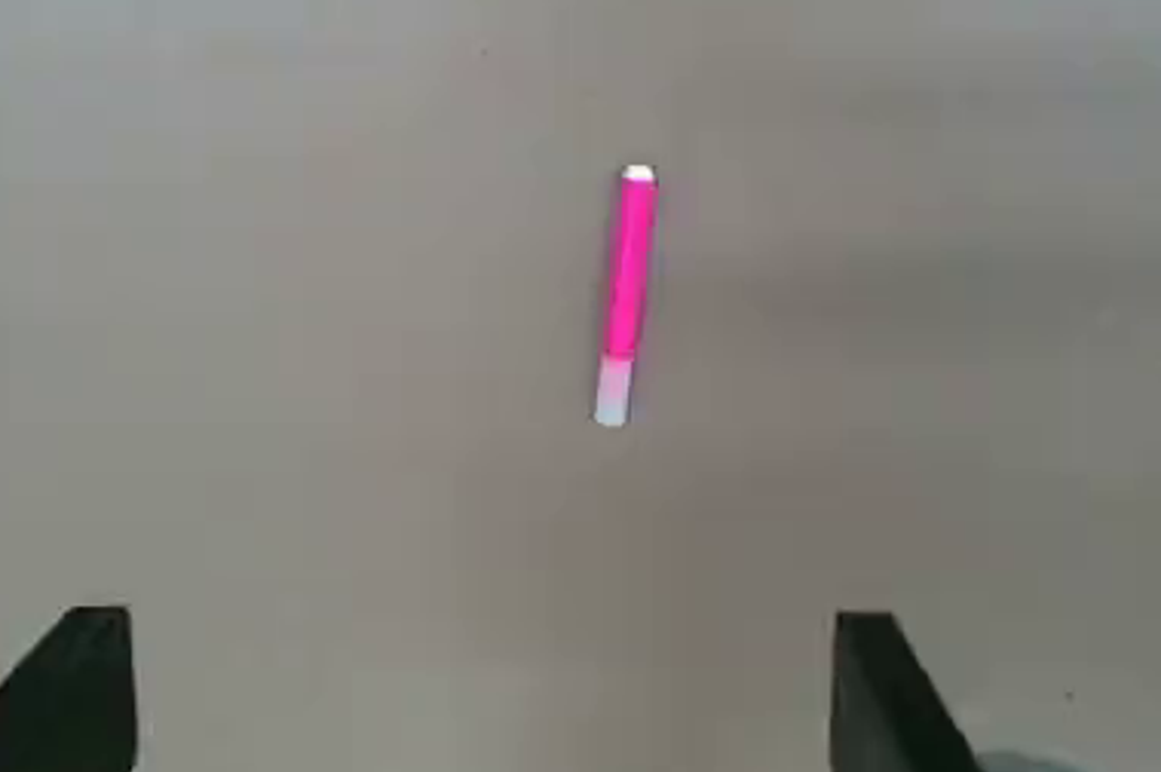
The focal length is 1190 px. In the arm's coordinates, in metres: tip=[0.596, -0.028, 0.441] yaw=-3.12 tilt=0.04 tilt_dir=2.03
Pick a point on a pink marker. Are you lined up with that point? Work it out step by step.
Pink marker: at (641, 182)
Spot straight below the gripper: (536, 199)
Gap right in the image ≈ 0.052 m
Gap up in the image ≈ 0.009 m
Image right, in the arm's axes = (cos(yaw), sin(yaw)) = (cos(-3.12), sin(-3.12)) = (-1.000, -0.022)
Image up, in the arm's axes = (-sin(yaw), cos(yaw)) = (0.022, -1.000)
Move = gap right × image right + gap up × image up = 0.052 × (-1.000, -0.022) + 0.009 × (0.022, -1.000) = (-0.052, -0.010) m
Goal = tip + move = (0.596, -0.028) + (-0.052, -0.010) = (0.544, -0.038) m
Length of the move = √((-0.052)² + (-0.010)²) = 0.053 m
Lined up (within 0.02 m)? 0.053 ≥ 0.02, so no
